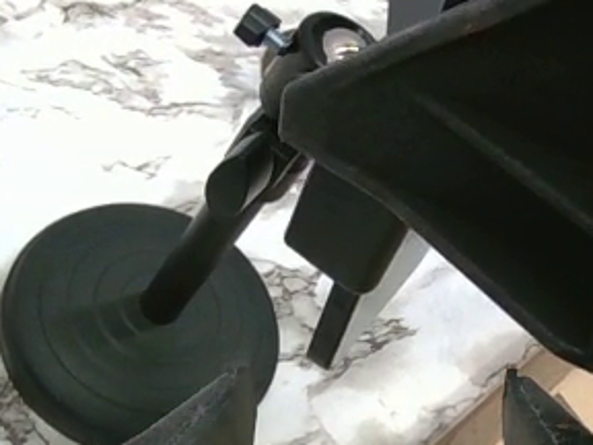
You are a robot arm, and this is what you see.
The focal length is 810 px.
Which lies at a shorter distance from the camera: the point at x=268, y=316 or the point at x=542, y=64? point at x=542, y=64
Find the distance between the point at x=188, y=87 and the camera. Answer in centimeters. 43.8
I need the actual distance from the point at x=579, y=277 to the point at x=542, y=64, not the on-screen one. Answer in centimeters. 3.4
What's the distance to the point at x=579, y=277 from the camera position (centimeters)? 12.6
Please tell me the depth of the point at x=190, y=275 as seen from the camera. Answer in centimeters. 31.0
